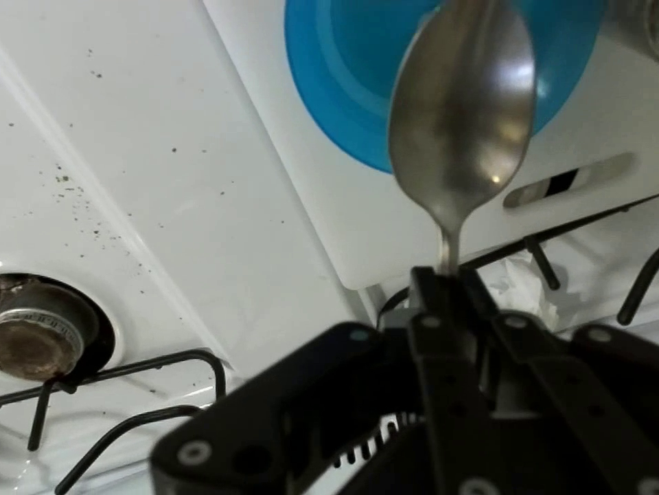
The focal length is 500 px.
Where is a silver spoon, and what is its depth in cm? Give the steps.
Location: (464, 97)
Opposite edges: (389, 123), (527, 146)
Apparent size = √((527 - 389)² + (146 - 123)²) = 140 px
True size ≈ 4.3 cm
Depth = focal length × true size / apparent size = 500 × 4.3 / 140 = 15.4 cm
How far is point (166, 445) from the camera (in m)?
0.086
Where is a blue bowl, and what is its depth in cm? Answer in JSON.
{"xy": [348, 35], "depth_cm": 23.3}
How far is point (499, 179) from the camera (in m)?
0.159
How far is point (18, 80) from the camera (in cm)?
24.6
